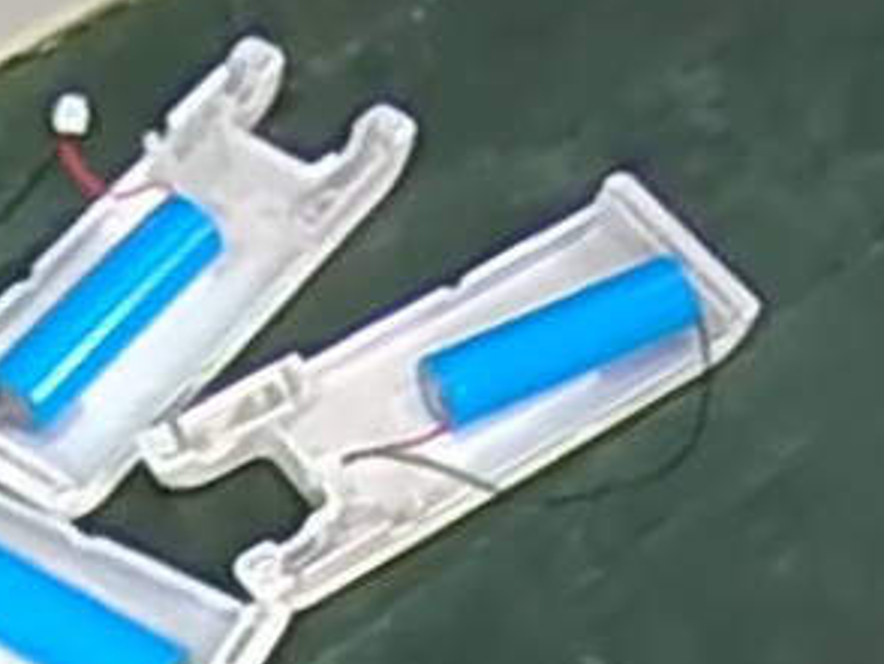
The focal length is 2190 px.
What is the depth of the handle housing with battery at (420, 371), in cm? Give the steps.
Edges: (234, 578), (746, 283)
Real span ≈ 10.2 cm
Span in pixels = √((746 − 234)² + (578 − 283)²) = 591 px
Depth = focal length × real span / span in pixels = 2190 × 10.2 / 591 = 37.8 cm
